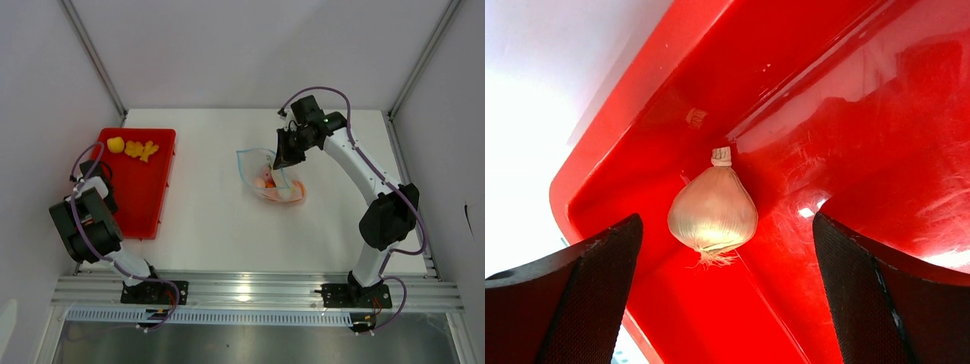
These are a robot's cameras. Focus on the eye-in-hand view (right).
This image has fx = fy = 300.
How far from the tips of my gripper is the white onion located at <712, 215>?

17 mm.

